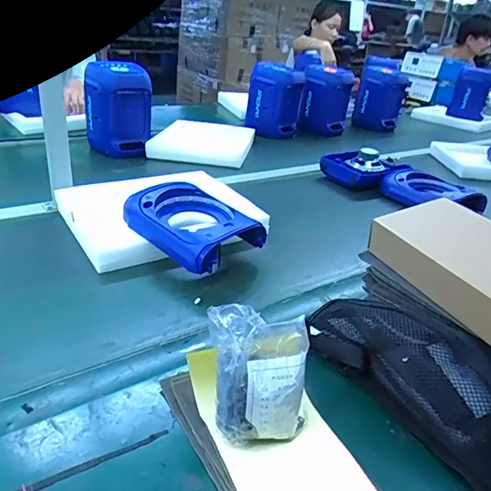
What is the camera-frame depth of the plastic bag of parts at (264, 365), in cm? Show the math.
Edge pixels: (242, 304), (242, 444)
True size across the line of sight ~ 14.2 cm
Apparent size = 444 - 304 = 140 px
Focal length ~ 440 px
Distance from the camera = focal length * true size / apparent size = 440 * 14.2 / 140 = 44.6 cm
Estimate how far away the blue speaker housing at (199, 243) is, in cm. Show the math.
Edge pixels: (152, 186), (260, 247)
True size across the line of sight ~ 23.0 cm
Apparent size = sqrt((260 - 152)**2 + (247 - 186)**2) = 124 px
Distance from the camera = focal length * true size / apparent size = 440 * 23.0 / 124 = 81.6 cm
